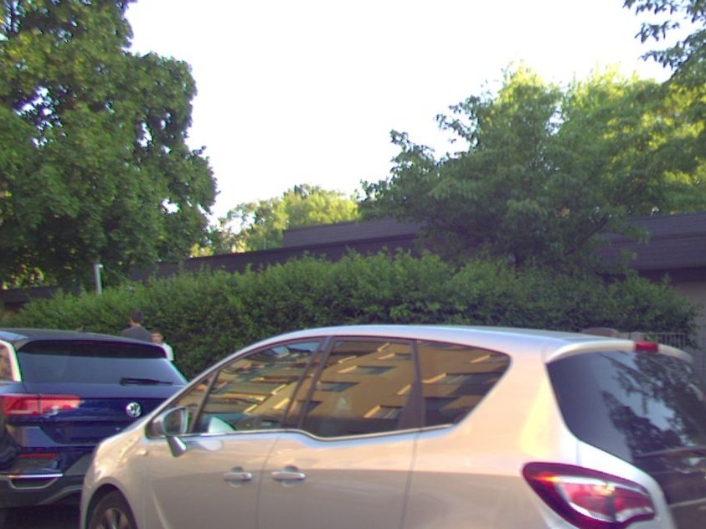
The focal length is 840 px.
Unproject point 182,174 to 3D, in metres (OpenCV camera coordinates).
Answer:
(-5.10, -2.69, 27.30)

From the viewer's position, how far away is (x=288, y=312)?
1250 cm

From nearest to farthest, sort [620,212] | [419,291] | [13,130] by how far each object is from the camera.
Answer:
[419,291]
[620,212]
[13,130]

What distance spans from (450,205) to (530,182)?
4.65ft

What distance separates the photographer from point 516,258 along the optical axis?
14.2 meters

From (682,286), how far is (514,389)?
1669 cm

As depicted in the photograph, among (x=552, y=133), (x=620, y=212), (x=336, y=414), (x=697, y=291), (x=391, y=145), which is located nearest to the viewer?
(x=336, y=414)

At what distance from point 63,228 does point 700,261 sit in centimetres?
1490

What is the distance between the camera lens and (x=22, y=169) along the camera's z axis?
2060 centimetres

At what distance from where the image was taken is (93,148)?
19907mm

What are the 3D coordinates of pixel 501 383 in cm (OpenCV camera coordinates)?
(57, 45, 316)

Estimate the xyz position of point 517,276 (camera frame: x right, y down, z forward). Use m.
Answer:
(2.47, 0.17, 12.28)

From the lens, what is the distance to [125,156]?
20838 millimetres

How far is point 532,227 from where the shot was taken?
13.1 meters

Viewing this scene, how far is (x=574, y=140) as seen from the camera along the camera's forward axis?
1348 centimetres

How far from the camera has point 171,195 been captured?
26265mm

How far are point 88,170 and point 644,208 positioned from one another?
12400mm

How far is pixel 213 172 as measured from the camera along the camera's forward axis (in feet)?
94.1

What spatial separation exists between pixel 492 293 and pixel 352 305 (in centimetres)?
195

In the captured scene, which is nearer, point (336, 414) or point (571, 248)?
point (336, 414)

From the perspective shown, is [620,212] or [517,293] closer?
[517,293]

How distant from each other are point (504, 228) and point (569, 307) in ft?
9.74

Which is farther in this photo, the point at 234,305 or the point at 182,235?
the point at 182,235
